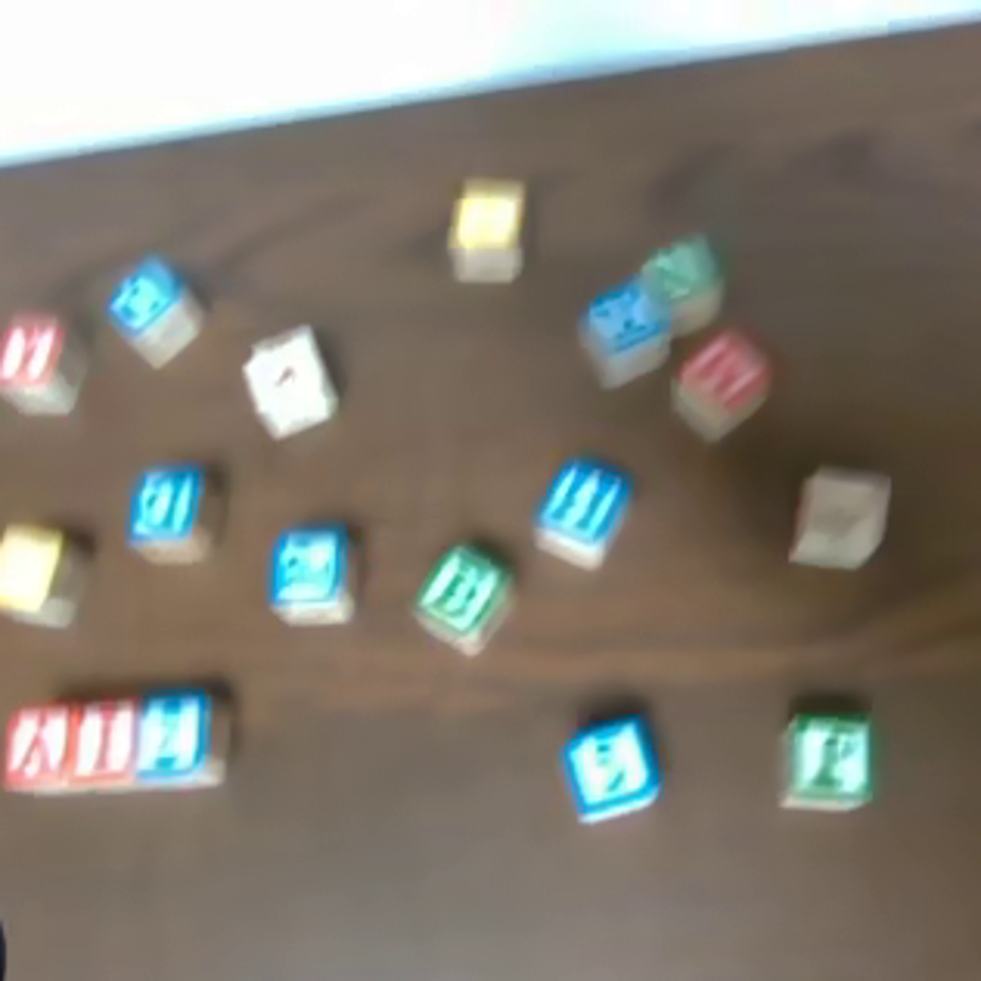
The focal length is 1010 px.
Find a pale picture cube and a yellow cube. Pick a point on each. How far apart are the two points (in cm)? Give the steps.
Pale picture cube: at (845, 498), depth ≈ 42.7 cm
Yellow cube: at (38, 563), depth ≈ 46.5 cm
Offset in the image plane ≈ 36.1 cm
Depth offset = 46.5 - 42.7 = 3.8 cm
Total distance = √(offset in the image plane² + depth offset²) = √(36.1² + 3.8²) = 36.3 cm
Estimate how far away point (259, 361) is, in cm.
48.9
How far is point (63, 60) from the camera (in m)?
0.542
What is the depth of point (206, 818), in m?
0.444
